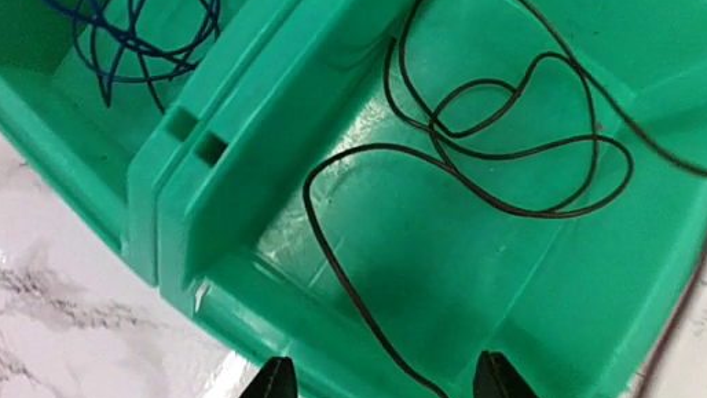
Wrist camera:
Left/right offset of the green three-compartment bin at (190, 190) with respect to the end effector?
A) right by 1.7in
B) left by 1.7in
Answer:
B
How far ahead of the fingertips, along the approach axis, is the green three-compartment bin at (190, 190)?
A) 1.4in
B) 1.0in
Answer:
B
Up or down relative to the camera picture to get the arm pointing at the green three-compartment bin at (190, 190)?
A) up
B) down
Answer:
A
